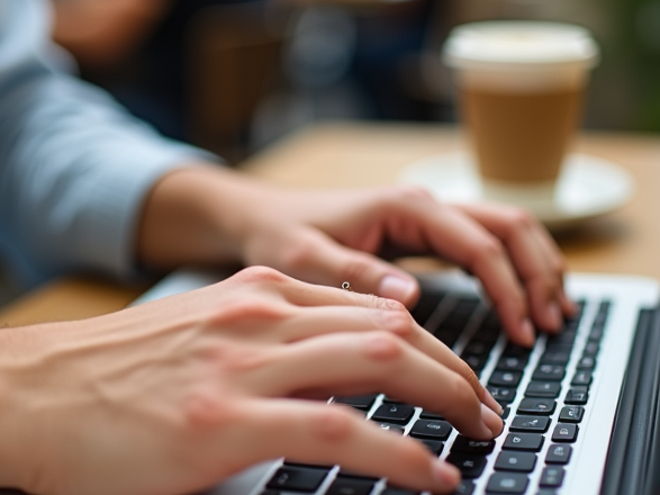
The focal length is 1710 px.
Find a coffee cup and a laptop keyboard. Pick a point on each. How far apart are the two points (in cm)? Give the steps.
Coffee cup: pixel (520, 96), depth ≈ 96.7 cm
Laptop keyboard: pixel (480, 464), depth ≈ 64.0 cm
Offset in the image plane ≈ 16.2 cm
Depth offset = 96.7 − 64.0 = 32.7 cm
Straight-line distance = √(offset in the image plane² + depth offset²) = √(16.2² + 32.7²) = 36.5 cm
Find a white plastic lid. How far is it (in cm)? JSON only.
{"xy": [521, 54], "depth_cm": 97.7}
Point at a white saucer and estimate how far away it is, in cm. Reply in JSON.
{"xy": [543, 203], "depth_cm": 97.9}
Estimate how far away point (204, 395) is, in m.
0.627
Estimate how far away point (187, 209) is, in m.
0.891
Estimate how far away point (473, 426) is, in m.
0.650
